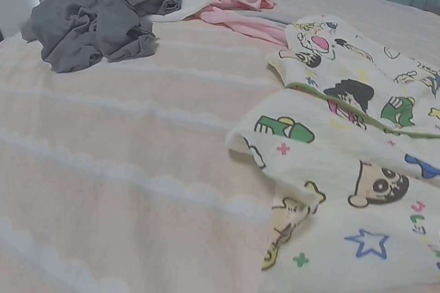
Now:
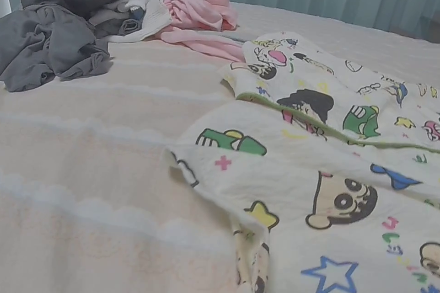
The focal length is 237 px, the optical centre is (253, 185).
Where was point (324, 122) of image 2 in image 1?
[364, 111]
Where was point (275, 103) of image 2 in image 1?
[322, 93]
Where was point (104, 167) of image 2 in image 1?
[170, 147]
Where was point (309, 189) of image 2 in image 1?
[352, 174]
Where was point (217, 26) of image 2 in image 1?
[256, 6]
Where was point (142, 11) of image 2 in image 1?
out of view
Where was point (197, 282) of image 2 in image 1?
[261, 246]
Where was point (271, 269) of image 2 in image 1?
[318, 236]
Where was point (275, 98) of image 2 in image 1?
[322, 88]
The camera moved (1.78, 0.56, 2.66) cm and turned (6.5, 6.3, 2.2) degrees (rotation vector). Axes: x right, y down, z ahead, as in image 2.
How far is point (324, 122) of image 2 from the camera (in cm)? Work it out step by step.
Match in image 1: (364, 111)
Lens distortion: too large to triangulate
Estimated depth ≈ 19.1 cm
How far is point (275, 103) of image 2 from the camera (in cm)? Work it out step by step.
Match in image 1: (322, 93)
Lens distortion: too large to triangulate
Estimated depth ≈ 17.8 cm
